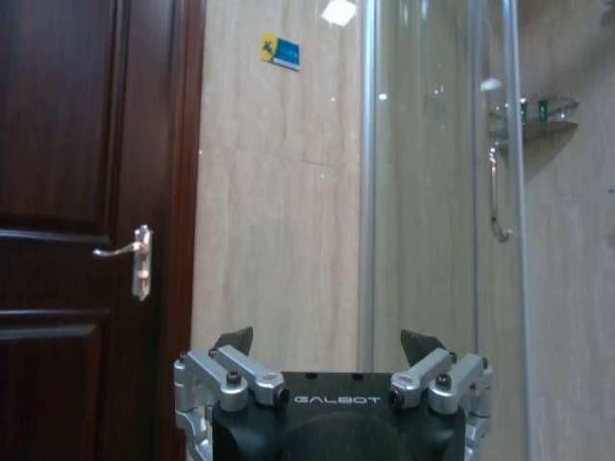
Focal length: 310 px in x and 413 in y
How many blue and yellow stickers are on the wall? One
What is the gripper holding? The gripper isn't holding anything.
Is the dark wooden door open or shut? Shut
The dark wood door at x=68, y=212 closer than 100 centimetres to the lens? yes
